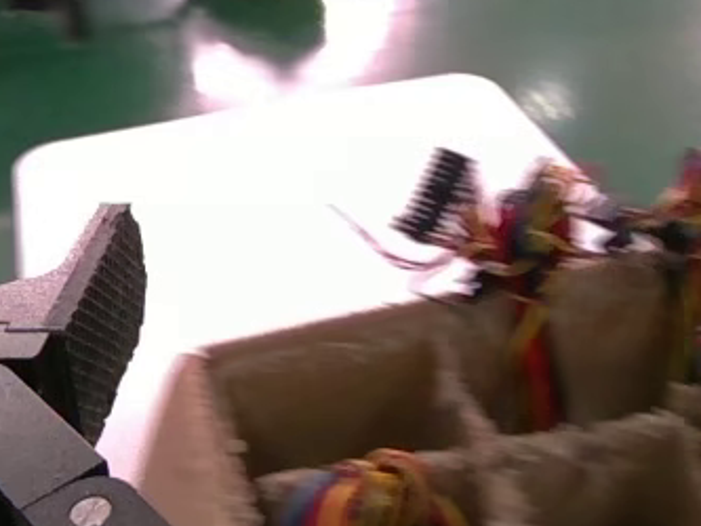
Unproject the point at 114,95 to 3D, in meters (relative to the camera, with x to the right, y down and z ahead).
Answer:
(-0.682, -0.486, 2.635)

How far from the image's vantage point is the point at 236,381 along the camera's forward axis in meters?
0.424

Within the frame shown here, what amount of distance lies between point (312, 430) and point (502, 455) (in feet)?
0.329

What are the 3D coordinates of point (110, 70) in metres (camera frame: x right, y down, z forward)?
(-0.727, -0.585, 2.753)

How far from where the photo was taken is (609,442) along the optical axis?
0.407m

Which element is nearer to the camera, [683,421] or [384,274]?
[683,421]

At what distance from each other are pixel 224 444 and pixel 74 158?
28.36 inches

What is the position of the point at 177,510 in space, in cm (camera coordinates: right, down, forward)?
(-6.9, 9.8, 37.9)

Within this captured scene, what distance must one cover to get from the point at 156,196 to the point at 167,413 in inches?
23.05

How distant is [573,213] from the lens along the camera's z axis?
0.412 meters

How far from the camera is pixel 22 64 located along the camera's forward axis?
2787mm

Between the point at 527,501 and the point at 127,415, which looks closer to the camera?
the point at 527,501

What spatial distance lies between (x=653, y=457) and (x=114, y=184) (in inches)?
27.94

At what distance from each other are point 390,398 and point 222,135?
2.162 feet

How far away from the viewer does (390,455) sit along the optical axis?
0.371m

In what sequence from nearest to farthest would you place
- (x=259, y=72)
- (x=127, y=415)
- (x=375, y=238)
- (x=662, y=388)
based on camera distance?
(x=662, y=388) → (x=127, y=415) → (x=375, y=238) → (x=259, y=72)

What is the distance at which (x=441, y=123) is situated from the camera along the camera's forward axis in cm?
106.4

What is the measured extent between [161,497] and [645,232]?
25.6 cm

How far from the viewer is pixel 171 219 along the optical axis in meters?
0.931

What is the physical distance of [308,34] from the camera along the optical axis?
2.925 m

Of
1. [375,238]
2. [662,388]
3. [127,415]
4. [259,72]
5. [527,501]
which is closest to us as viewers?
[527,501]

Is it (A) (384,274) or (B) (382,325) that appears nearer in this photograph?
(B) (382,325)

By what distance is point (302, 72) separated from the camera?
2.729m
